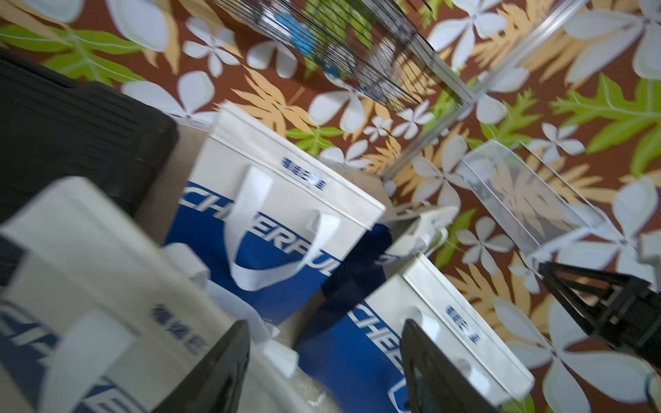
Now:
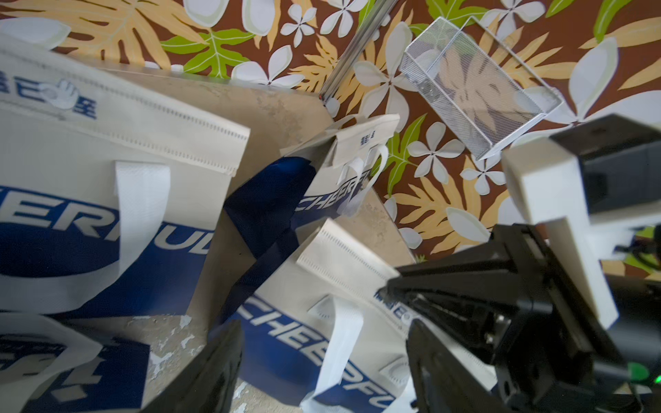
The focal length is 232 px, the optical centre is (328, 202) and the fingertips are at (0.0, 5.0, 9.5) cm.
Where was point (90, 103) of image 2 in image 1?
[323, 183]
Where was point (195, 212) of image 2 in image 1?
[337, 246]
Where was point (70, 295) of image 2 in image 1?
[250, 281]
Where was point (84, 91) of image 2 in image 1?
[323, 178]
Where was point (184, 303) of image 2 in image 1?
[289, 313]
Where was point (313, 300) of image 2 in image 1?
[404, 311]
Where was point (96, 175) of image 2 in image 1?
[303, 215]
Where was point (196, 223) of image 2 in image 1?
[334, 253]
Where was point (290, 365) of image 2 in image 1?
[375, 365]
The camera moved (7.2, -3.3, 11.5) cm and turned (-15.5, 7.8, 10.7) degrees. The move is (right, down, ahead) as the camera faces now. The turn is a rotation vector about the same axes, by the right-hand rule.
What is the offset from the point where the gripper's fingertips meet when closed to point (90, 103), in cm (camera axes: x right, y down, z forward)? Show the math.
Match in image 1: (323, 183)
Lens distortion: small
With the camera's turn undone = (323, 183) rotated by (15.5, -7.8, -10.7) degrees = (280, 121)
Shift in x = 280 - 90 = 190 px
Pixels from centre = 280 - 328 = -48 px
Depth = (focal length × move right - pixels from centre × move ahead) / shift = (232 × 7.2 - (-48) × 11.5) / 190 = (1670.4 - (-552)) / 190 = 2222.4 / 190 = 11.7 cm
Right of the camera ≈ -12.0 cm
Down from the camera ≈ -4.7 cm
From the fingertips = (right, down, depth) - fingertips = (-12.0, -4.7, 11.7) - (0.0, 5.0, 9.5) = (-12.0, -9.7, 2.2) cm
Would closing now pinch that exact spot? no
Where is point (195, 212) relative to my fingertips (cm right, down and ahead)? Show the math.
Match in image 1: (337, 246)
Lens distortion: small
With the camera's turn undone = (337, 246) rotated by (15.5, -7.8, -10.7) degrees = (308, 184)
Shift in x = 308 - 195 = 113 px
Pixels from centre = 308 - 328 = -20 px
Depth = (focal length × move right - pixels from centre × move ahead) / shift = (232 × 7.2 - (-20) × 11.5) / 113 = (1670.4 - (-230)) / 113 = 1900.4 / 113 = 16.8 cm
Right of the camera = (x - centre x) × depth / focal length = (195 - 328) × 16.8 / 232 = -9.6 cm
Down from the camera = (y - centre y) × depth / focal length = (212 - 202) × 16.8 / 232 = 0.7 cm
From the fingertips = (right, down, depth) - fingertips = (-9.6, 0.7, 16.8) - (0.0, 5.0, 9.5) = (-9.6, -4.3, 7.3) cm
Would closing now pinch that exact spot? no
